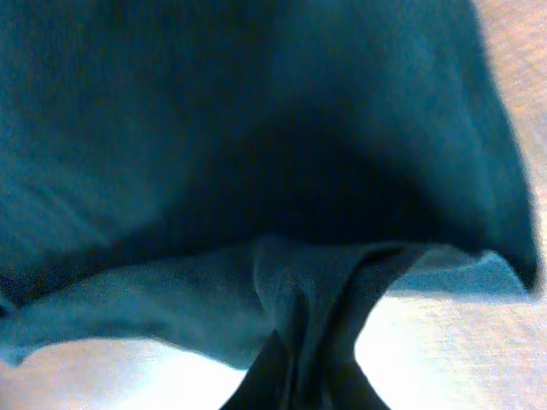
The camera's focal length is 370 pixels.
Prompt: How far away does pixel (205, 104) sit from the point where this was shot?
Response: That's 0.175 metres.

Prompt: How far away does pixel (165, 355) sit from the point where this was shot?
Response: That's 0.292 metres.

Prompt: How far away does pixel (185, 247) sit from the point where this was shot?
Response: That's 0.224 metres.

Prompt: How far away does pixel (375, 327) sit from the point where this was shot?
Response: That's 0.171 metres.

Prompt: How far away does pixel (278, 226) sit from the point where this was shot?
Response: That's 0.178 metres.

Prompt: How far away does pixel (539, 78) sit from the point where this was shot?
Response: That's 0.102 metres.

